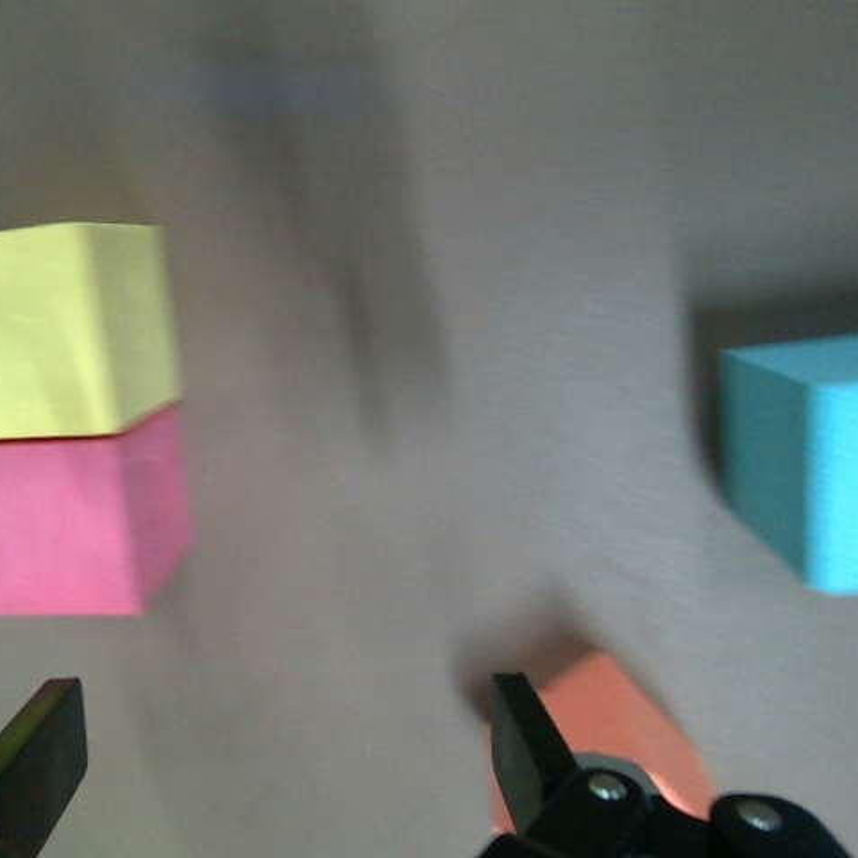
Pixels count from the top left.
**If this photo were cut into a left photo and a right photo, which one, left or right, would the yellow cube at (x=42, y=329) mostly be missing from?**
right

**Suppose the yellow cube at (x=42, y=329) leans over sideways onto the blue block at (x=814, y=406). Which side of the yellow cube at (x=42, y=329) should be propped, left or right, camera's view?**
right

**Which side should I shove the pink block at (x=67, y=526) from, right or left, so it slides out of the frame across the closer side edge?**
right

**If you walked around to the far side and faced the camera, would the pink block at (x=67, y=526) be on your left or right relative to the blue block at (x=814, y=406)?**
right

